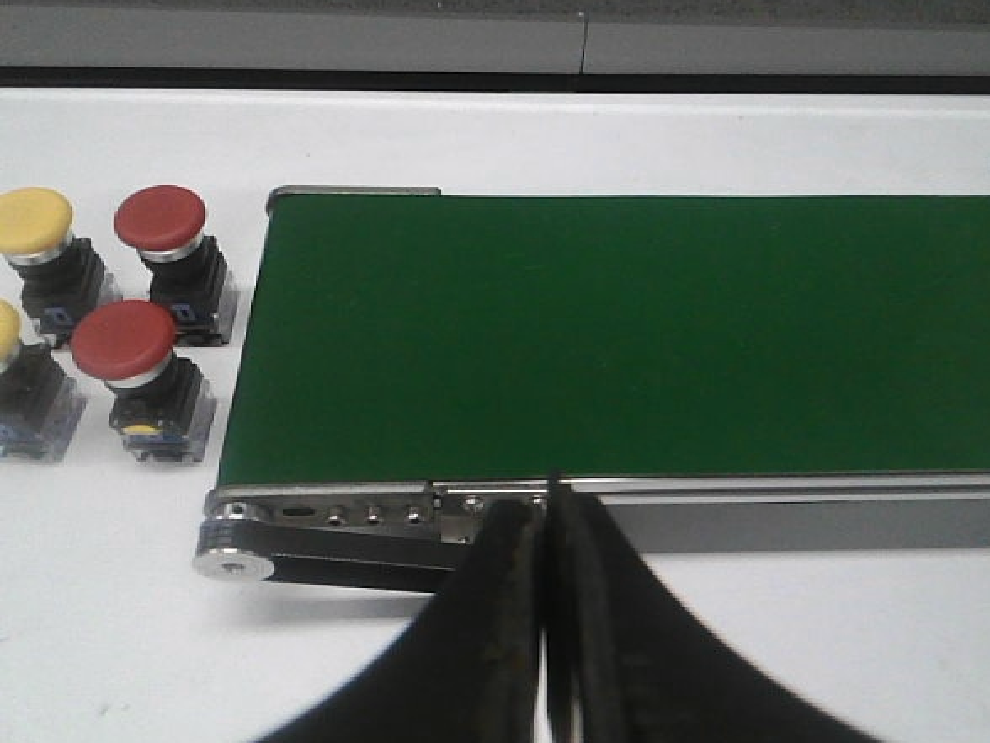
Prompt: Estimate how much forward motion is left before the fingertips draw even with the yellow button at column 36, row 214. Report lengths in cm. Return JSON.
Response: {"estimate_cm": 27.4}

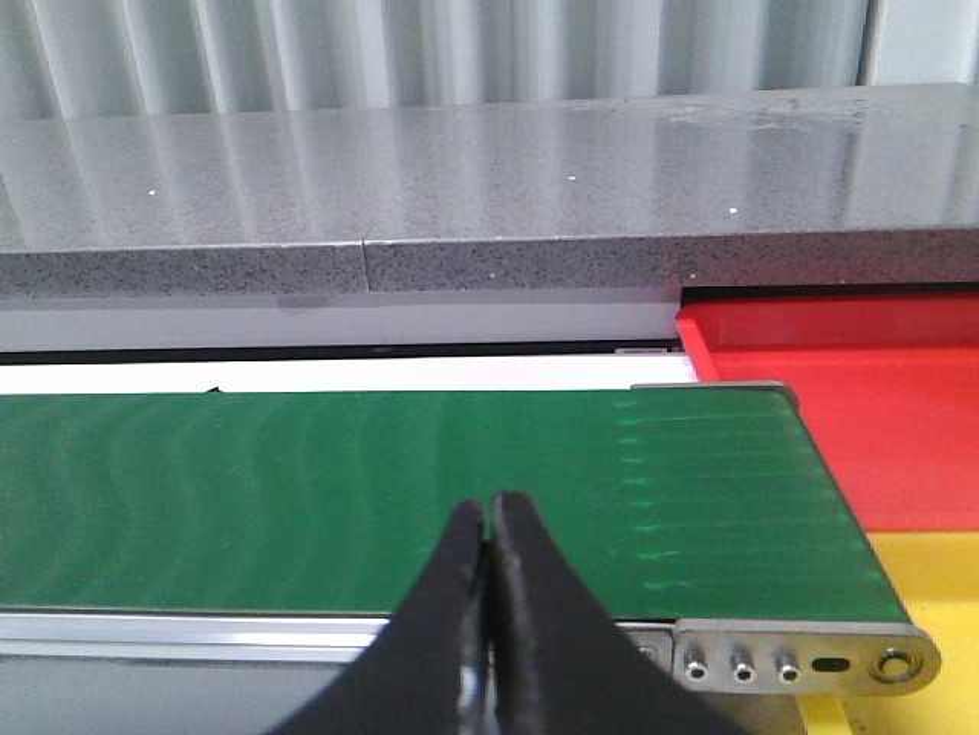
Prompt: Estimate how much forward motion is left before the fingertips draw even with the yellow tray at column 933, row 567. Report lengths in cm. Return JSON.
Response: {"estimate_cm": 16.7}

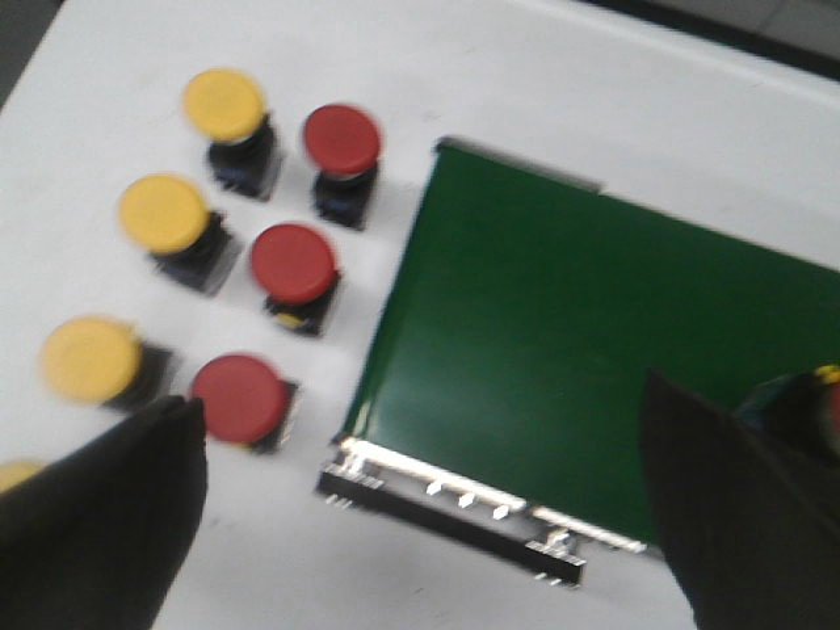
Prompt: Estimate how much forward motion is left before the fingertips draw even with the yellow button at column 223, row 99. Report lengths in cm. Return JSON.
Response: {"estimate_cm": 21.8}

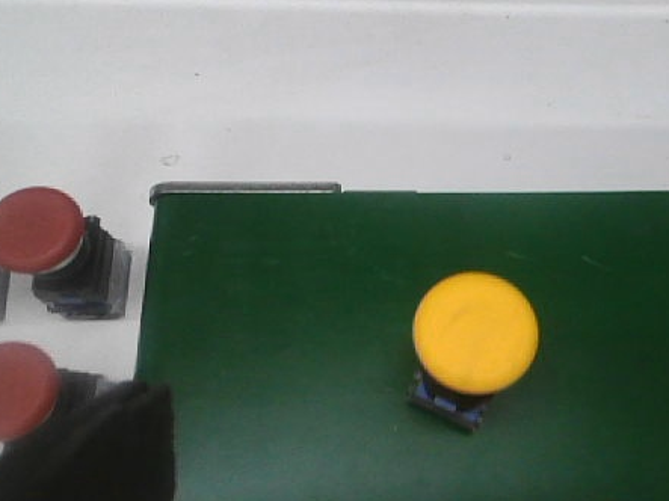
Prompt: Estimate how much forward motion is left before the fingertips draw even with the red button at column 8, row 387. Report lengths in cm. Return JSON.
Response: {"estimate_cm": 14.9}

